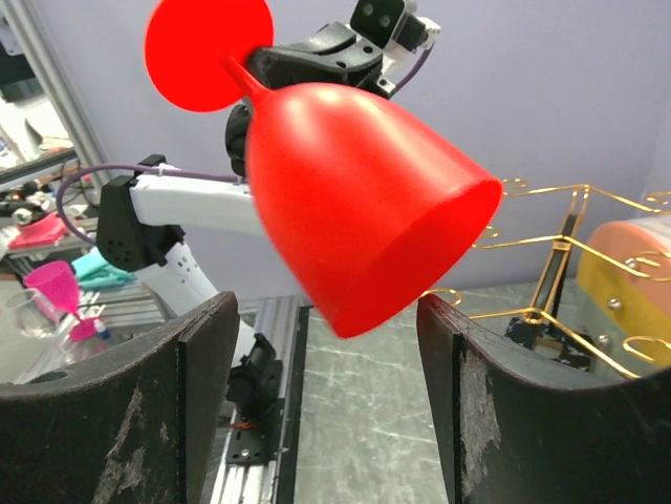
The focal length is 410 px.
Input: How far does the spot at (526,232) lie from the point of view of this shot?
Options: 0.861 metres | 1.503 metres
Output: 0.861 metres
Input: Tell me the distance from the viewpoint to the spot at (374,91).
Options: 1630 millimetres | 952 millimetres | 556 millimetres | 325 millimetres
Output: 325 millimetres
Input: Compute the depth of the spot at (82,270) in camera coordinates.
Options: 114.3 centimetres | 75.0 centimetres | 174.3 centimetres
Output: 114.3 centimetres
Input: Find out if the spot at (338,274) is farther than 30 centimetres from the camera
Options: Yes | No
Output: No
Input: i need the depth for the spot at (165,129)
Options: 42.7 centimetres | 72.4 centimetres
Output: 72.4 centimetres
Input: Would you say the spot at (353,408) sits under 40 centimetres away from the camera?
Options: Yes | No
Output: No
